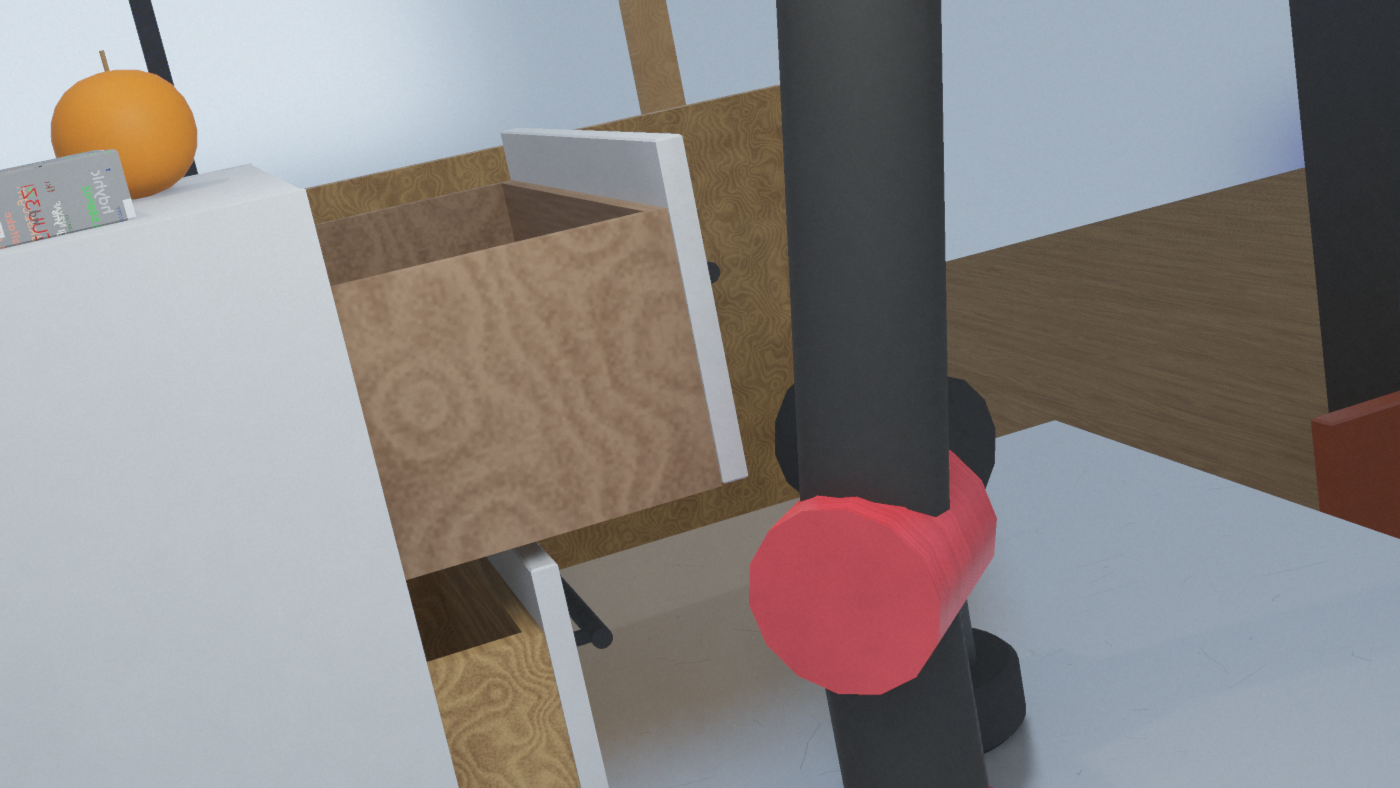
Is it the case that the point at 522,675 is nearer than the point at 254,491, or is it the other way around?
the point at 254,491

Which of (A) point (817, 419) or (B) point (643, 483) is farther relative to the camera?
(B) point (643, 483)

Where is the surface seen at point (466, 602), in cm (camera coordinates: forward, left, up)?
(84.7, 12.8, -11.4)

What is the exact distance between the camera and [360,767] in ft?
2.08

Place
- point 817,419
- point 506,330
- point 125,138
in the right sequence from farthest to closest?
1. point 125,138
2. point 506,330
3. point 817,419

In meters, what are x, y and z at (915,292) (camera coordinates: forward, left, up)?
(0.550, -0.077, 0.036)

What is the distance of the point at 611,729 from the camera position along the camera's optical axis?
2.859ft

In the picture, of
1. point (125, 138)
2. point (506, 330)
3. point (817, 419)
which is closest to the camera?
point (817, 419)

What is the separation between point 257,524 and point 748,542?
1.852 ft

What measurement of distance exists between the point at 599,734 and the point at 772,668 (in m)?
0.11

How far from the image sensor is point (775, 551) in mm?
577

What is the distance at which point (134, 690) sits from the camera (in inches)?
23.54

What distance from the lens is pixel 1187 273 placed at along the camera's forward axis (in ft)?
16.25

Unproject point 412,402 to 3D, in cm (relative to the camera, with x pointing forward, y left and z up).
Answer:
(63.1, 11.8, -0.3)

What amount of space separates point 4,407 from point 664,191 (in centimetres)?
27.0

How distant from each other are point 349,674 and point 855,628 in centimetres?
20.8

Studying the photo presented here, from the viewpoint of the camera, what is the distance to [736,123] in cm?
136.1

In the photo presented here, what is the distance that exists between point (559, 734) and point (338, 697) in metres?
0.10

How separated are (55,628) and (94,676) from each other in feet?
0.08

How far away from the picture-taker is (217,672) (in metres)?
0.61

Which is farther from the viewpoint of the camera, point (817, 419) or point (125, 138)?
point (125, 138)

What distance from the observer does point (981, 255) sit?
590.2cm

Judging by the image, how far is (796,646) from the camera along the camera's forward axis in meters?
0.59
